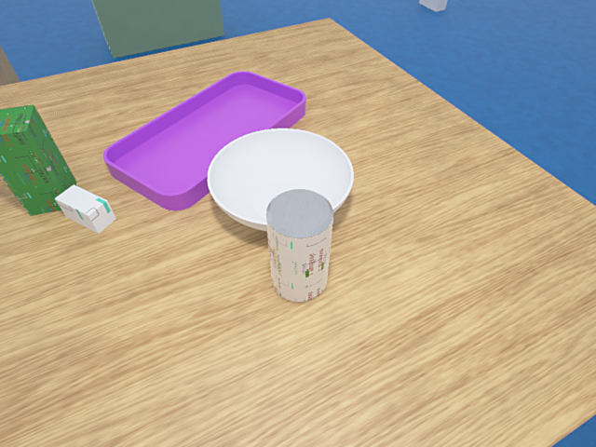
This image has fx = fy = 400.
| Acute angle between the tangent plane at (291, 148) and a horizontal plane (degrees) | 50 |
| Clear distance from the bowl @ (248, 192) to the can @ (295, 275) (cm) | 0.4 |
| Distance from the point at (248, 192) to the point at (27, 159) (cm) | 27.3 |
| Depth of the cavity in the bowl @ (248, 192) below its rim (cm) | 5.5 |
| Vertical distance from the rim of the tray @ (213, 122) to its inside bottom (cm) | 2.5 |
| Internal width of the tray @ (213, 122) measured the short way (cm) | 16.1 |
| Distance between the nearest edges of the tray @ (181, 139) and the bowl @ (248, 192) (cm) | 1.5 |
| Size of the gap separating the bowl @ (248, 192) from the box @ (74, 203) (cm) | 13.5 |
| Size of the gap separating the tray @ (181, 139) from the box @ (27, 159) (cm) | 4.7 |
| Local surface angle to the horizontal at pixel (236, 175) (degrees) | 42 |
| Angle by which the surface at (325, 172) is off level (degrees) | 42 |
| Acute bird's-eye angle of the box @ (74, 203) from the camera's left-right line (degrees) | 29 |
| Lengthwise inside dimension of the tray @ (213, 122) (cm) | 32.0 |
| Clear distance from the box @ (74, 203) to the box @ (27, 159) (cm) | 0.5 |
